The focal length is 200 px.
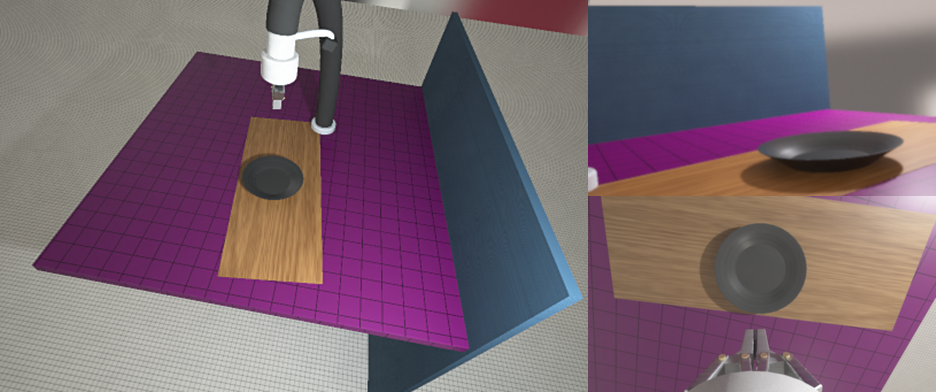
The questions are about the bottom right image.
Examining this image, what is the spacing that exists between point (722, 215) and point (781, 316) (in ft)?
0.827

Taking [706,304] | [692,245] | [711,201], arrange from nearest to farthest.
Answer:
[711,201], [692,245], [706,304]

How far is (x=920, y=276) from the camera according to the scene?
0.439 meters

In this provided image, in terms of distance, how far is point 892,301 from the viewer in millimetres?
458

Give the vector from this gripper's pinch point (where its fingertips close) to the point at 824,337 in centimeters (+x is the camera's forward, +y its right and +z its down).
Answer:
(31.5, 15.8, 6.7)

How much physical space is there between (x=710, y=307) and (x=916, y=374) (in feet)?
6.332

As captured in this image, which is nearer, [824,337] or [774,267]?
[774,267]

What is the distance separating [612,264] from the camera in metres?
0.436

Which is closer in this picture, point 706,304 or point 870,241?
point 870,241

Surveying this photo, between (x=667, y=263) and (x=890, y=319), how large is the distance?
1.700 feet

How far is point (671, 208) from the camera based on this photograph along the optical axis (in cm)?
39.7

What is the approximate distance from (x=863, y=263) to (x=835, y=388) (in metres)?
0.339

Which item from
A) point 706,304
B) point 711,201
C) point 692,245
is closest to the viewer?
point 711,201

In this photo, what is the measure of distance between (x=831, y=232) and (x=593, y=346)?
0.626 metres

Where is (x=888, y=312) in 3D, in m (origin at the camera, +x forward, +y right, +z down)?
(0.467, 0.290, 0.042)

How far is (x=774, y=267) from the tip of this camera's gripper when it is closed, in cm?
27.2

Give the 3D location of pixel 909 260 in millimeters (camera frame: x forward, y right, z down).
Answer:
(426, 309, -70)

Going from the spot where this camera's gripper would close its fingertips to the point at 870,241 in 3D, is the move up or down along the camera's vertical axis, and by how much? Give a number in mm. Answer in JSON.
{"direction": "up", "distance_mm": 147}

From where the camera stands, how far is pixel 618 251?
1.399 feet

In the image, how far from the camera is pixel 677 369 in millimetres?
530

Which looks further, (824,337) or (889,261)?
(824,337)

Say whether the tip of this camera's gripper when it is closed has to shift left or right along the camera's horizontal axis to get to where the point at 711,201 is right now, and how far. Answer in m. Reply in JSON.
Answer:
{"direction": "left", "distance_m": 0.093}

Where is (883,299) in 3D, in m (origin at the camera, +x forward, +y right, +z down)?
(0.456, 0.273, 0.012)

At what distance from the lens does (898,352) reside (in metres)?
0.505

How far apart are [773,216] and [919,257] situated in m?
0.316

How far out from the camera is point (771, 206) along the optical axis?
39.4 centimetres

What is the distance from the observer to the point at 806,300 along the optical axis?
459 millimetres
